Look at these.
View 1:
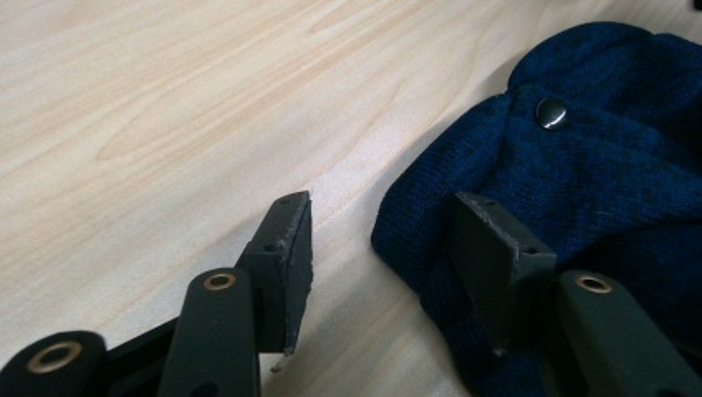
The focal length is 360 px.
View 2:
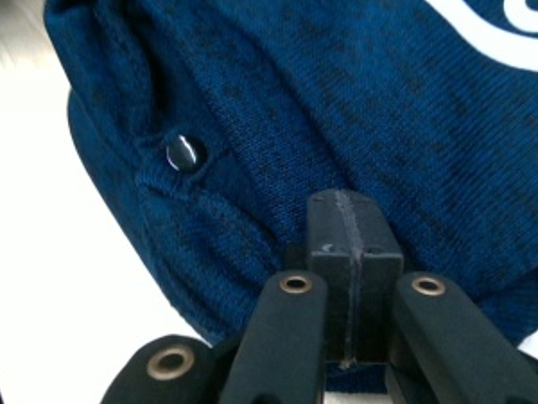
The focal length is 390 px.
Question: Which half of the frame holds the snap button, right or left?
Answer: left

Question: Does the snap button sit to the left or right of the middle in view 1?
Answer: right

